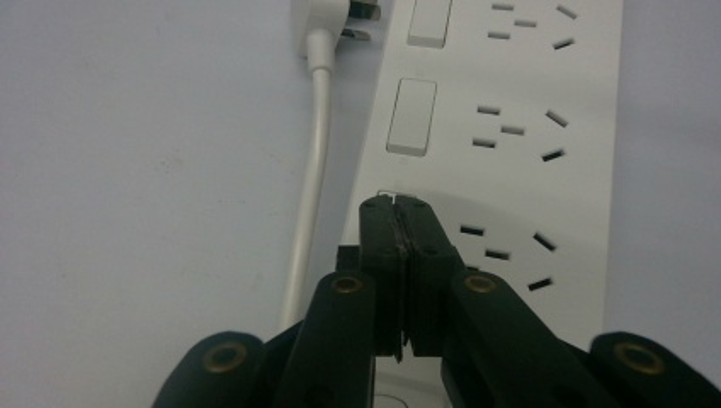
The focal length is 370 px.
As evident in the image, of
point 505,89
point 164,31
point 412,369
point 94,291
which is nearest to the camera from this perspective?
point 412,369

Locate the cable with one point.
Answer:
(310, 170)

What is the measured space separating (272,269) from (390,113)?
0.257ft

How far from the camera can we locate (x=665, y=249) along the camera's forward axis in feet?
0.454

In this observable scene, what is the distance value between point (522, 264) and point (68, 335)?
18.4 centimetres

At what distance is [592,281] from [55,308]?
0.693 feet

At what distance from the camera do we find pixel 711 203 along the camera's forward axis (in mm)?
140

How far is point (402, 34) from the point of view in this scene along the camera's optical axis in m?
0.143

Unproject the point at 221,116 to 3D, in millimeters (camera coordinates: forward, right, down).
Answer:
(172, -64, -41)

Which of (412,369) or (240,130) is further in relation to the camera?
(240,130)

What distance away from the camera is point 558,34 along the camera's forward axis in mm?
136

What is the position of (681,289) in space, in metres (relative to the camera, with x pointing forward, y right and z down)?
(0.135, 0.118, 0.032)

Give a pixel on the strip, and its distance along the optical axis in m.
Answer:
[545,84], 0.132 m

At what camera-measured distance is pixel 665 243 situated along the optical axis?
13.9cm

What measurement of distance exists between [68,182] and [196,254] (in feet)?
0.249

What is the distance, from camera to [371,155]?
133 millimetres

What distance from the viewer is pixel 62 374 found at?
0.152 metres

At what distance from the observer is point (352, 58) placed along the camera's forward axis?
171 millimetres

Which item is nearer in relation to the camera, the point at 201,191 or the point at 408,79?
the point at 408,79
